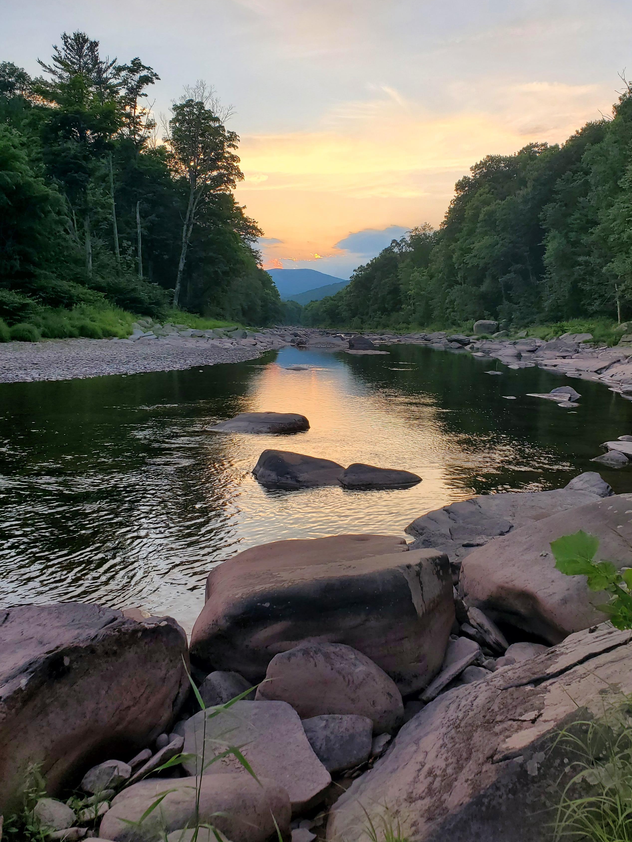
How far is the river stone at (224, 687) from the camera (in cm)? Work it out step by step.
Opposite edges: (205, 705), (250, 682)
Actual size ≈ 26.4 cm
Size in the image = √((250 − 205)² + (705 − 682)²) = 51 px
Focal length ≈ 580 px
Depth = focal length × actual size / size in the image = 580 × 26.4 / 51 = 300.2 cm
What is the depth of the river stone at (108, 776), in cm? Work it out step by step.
Opposite edges: (80, 788), (129, 765)
Actual size ≈ 22.0 cm
Size in the image = √((129 − 80)² + (788 − 765)²) = 54 px
Depth = focal length × actual size / size in the image = 580 × 22.0 / 54 = 236.3 cm
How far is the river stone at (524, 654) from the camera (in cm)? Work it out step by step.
Opposite edges: (494, 663), (548, 647)
Actual size ≈ 33.3 cm
Size in the image = √((548 − 494)² + (663 − 647)²) = 56 px
Depth = focal length × actual size / size in the image = 580 × 33.3 / 56 = 344.9 cm
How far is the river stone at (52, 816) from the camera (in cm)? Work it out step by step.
Opposite edges: (33, 815), (75, 815)
Actual size ≈ 15.4 cm
Size in the image = 75 − 33 = 42 px
Depth = focal length × actual size / size in the image = 580 × 15.4 / 42 = 212.7 cm
